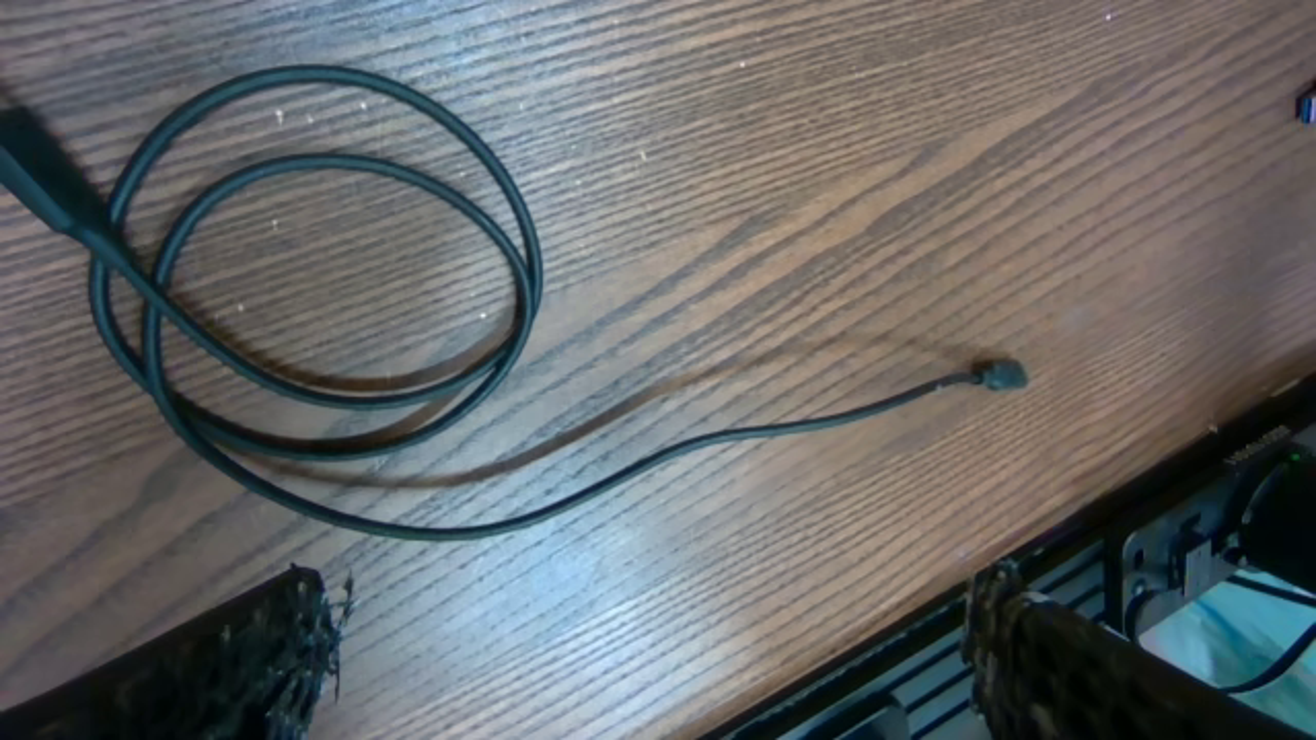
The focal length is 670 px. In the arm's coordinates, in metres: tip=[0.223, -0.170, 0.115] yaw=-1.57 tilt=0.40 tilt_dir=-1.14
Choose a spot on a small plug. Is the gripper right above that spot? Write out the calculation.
Small plug: at (1002, 377)
Going straight down, the gripper lands at: (513, 370)
Error right in the picture ≈ 0.202 m
Error up in the picture ≈ -0.022 m
Picture right, in the arm's axes = (cos(yaw), sin(yaw)) = (cos(-1.57), sin(-1.57)) = (0.001, -1.000)
Picture up, in the arm's axes = (-sin(yaw), cos(yaw)) = (1.000, 0.001)
Move = error right × picture right + error up × picture up = 0.202 × (0.001, -1.000) + (-0.022) × (1.000, 0.001) = (-0.022, -0.202) m
New position = tip + move = (0.223, -0.170) + (-0.022, -0.202) = (0.201, -0.372) m
Length of the move = √((-0.022)² + (-0.202)²) = 0.203 m
Lined up (within 0.02 m)? 0.203 ≥ 0.02, so no
